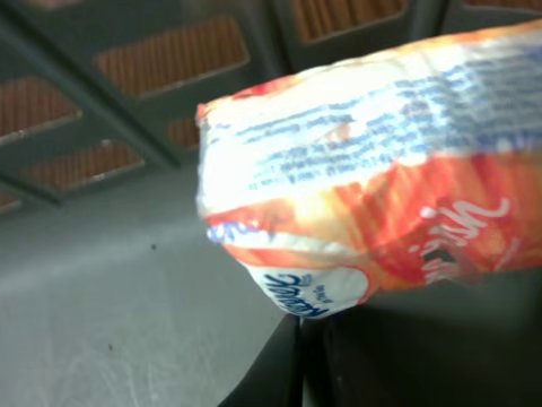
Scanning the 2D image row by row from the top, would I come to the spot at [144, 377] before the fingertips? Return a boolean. False
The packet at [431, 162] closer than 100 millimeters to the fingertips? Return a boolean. True
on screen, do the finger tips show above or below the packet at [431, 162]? Below
